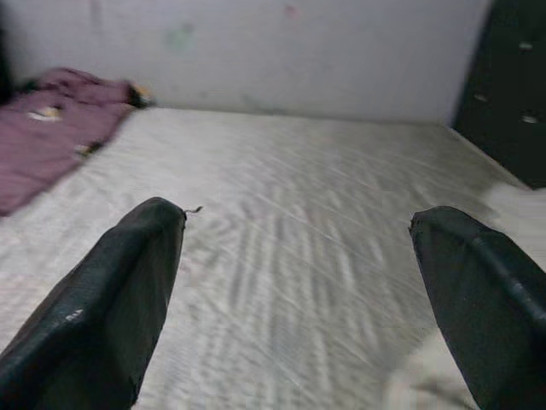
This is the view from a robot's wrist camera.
Prompt: How far apart, point to point, are pixel [115, 290] and pixel [161, 288]?
[A] 1.0 in [B] 1.9 in
Response: [A]

Prompt: Which one is closer up, pixel [115, 290] or pixel [278, 350]?
[A] pixel [278, 350] [B] pixel [115, 290]
Response: [B]

Prompt: Where along the depth axis is pixel [161, 288], counting from the camera?
[A] 6.6 in [B] 3.3 in
Response: [B]

Prompt: Checking: how far is pixel [392, 159] from my camera right now?
[A] 177.4 in [B] 43.2 in [C] 87.5 in [D] 359.6 in
Response: [B]

Prompt: Looking at this photo, what's the depth of pixel [54, 227]?
[A] 28.2 in [B] 13.2 in [C] 6.2 in
Response: [A]

Prompt: Find the distance between pixel [330, 202] and the camera.
[A] 52.9 in [B] 21.2 in [C] 33.5 in [D] 83.6 in
Response: [C]

Prompt: From the camera, how far is pixel [463, 225]?
[A] 5.4 in [B] 3.2 in
Response: [B]

